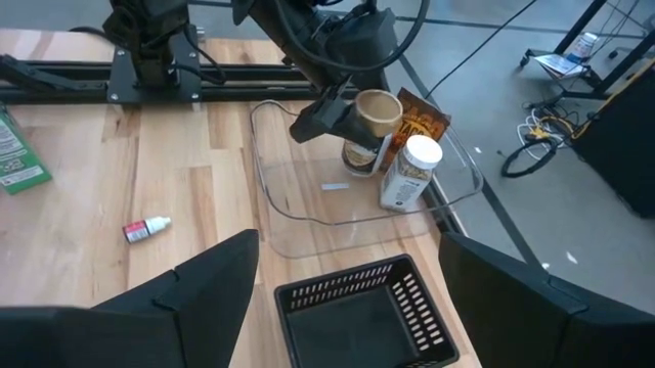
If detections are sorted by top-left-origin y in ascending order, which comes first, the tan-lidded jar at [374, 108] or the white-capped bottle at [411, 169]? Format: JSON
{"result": "the tan-lidded jar"}
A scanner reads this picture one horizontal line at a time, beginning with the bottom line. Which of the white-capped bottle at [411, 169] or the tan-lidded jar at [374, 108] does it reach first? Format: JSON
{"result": "the white-capped bottle"}
